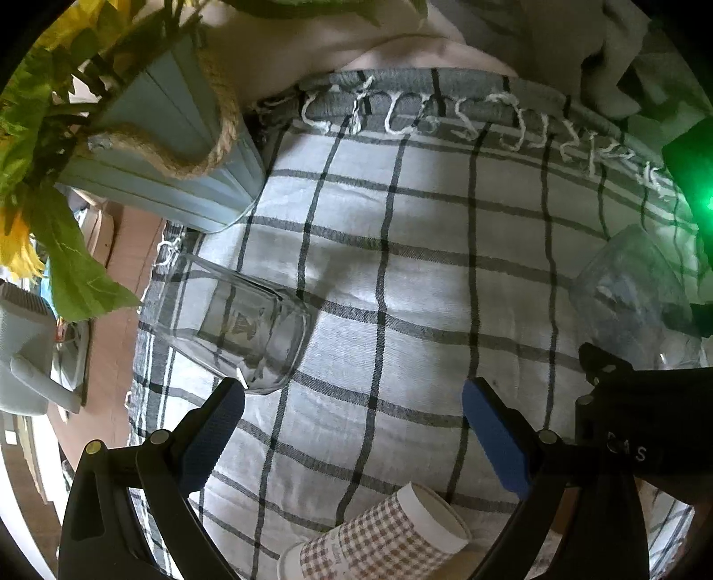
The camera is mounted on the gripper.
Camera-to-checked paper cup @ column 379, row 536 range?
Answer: I'd say 3.7 inches.
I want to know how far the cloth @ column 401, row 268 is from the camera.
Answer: I'd say 7.0 inches.
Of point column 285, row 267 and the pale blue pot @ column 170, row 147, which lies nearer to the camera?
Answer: Going with the pale blue pot @ column 170, row 147.
